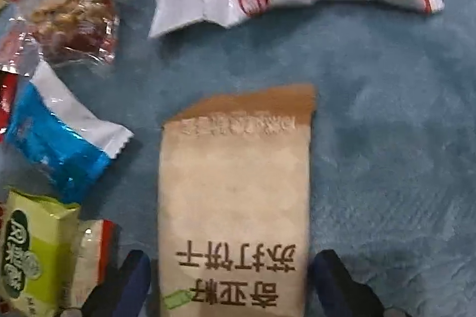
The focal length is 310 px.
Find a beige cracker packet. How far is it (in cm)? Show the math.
Position in the image: (236, 230)
Edges: (158, 232), (308, 239)
Size in the image = sqrt((308 - 158)^2 + (239 - 232)^2) = 150 px
Real size: about 5.7 cm
Depth = focal length * real size / size in the image = 310 * 5.7 / 150 = 11.8 cm
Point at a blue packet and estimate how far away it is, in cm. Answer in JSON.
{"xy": [62, 135], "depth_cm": 12.4}
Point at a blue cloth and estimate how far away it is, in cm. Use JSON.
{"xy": [454, 130], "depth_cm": 10.8}
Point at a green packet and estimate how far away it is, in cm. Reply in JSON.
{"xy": [36, 255], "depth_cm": 11.3}
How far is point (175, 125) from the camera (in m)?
0.12
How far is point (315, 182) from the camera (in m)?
0.12
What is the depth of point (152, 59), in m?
0.14
